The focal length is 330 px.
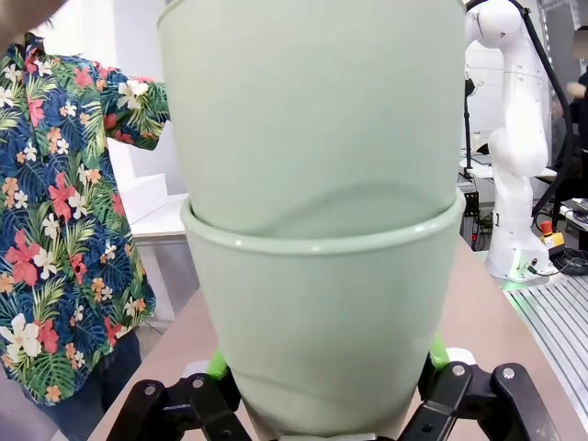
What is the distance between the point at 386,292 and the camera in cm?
6.9

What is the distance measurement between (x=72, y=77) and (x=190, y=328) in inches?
19.97

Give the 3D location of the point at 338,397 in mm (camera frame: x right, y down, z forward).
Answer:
(12, 47, 83)

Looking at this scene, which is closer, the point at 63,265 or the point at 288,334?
the point at 288,334

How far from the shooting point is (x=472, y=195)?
189.3 cm

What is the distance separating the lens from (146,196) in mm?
1384

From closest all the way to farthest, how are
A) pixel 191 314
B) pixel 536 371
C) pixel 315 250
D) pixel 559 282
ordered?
1. pixel 315 250
2. pixel 536 371
3. pixel 191 314
4. pixel 559 282

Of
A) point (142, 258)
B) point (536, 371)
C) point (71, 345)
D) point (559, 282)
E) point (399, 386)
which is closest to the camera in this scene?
point (399, 386)

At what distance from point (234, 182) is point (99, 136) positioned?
603 mm

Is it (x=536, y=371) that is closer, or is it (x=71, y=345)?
(x=536, y=371)

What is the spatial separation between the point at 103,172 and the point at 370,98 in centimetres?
61.7

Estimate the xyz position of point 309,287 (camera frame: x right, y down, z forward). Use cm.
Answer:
(0.3, 1.2, 6.7)

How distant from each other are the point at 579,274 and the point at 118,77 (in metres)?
1.283

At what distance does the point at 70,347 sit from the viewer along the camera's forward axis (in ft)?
1.467

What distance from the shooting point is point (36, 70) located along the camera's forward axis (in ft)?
1.287

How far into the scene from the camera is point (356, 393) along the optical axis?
83mm

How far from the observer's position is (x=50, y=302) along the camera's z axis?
42.0cm

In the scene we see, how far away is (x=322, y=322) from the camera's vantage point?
0.234 ft

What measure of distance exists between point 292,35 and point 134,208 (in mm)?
1423

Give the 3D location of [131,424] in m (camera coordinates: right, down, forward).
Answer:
(-0.045, 0.055, 0.073)

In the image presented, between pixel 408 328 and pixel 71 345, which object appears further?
pixel 71 345

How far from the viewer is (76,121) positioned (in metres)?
0.471

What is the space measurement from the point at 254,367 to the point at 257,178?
0.054 meters
